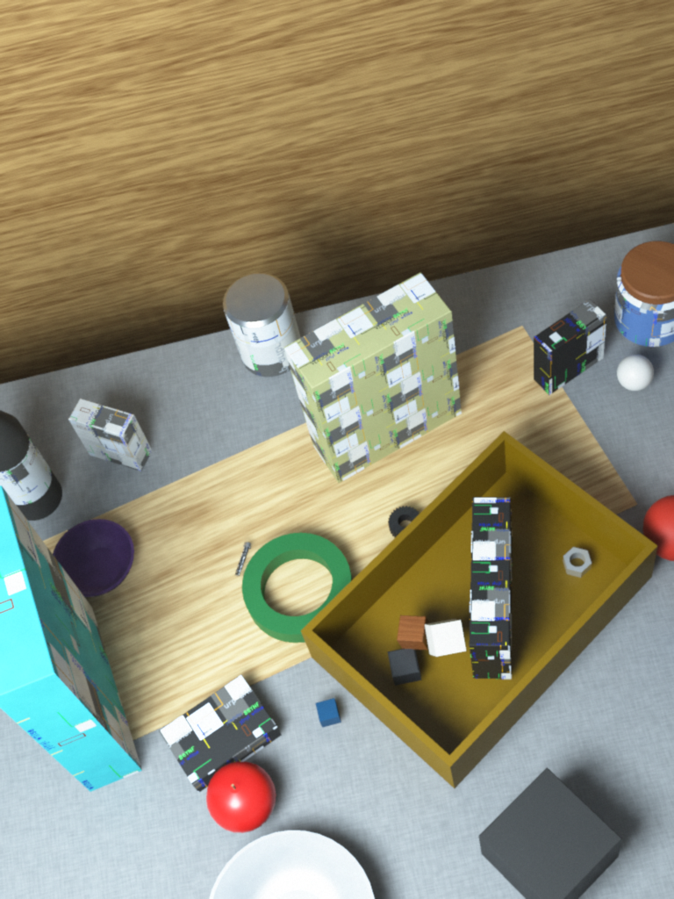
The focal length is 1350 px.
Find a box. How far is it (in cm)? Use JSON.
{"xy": [491, 588], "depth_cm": 130.7}
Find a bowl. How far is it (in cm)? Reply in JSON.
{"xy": [96, 556], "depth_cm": 148.5}
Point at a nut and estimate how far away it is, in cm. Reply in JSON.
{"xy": [577, 555], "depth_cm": 140.5}
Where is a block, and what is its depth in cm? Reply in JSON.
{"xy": [328, 712], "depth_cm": 134.7}
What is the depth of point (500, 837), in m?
1.214
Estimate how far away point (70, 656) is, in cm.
121.9
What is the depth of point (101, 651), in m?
1.402
